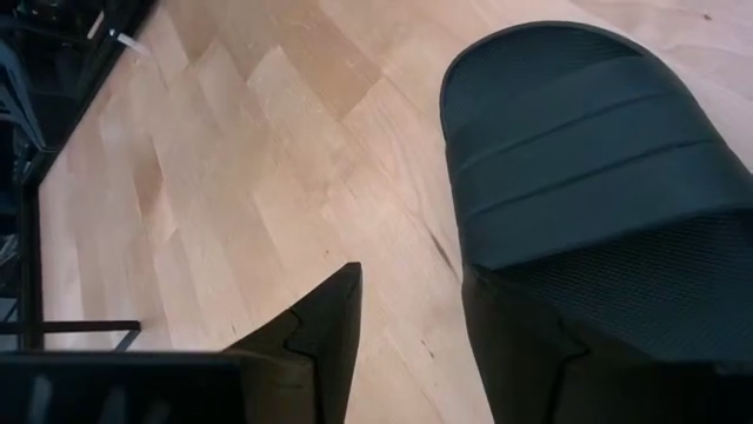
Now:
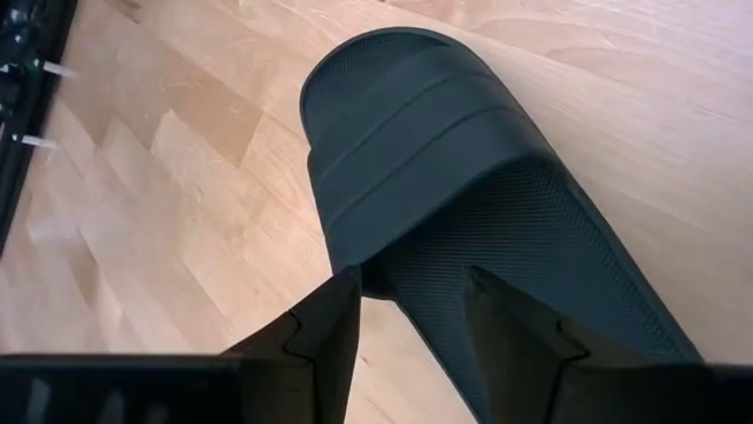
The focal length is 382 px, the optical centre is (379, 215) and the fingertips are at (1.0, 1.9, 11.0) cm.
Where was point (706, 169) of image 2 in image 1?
out of view
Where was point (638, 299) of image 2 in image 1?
out of view
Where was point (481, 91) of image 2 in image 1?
[692, 118]
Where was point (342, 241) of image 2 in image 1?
[481, 239]
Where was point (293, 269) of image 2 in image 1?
[374, 243]
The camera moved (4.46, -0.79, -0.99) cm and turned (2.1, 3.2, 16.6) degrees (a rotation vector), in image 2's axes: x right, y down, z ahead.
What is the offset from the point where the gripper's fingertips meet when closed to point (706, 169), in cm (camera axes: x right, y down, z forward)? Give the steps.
Match in image 1: out of view, so can't triangulate
Estimated depth: about 13.5 cm
Right of the camera: about 11.7 cm
Down from the camera: about -1.7 cm
From the fingertips = (right, down, depth) - fingertips = (11.7, -1.7, 13.5) - (1.0, 1.9, 11.0) = (10.7, -3.6, 2.5) cm
Would closing now pinch that exact spot? no
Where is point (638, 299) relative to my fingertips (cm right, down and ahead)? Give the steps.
Match in image 1: out of view, so can't triangulate
Estimated depth: about 12.8 cm
Right of the camera = (x - centre x) * depth / focal length = (638 - 379) * 12.8 / 382 = 8.7 cm
Down from the camera = (y - centre y) * depth / focal length = (299 - 215) * 12.8 / 382 = 2.8 cm
From the fingertips = (right, down, depth) - fingertips = (8.7, 2.8, 12.8) - (1.0, 1.9, 11.0) = (7.7, 0.9, 1.8) cm
Would closing now pinch that exact spot? no
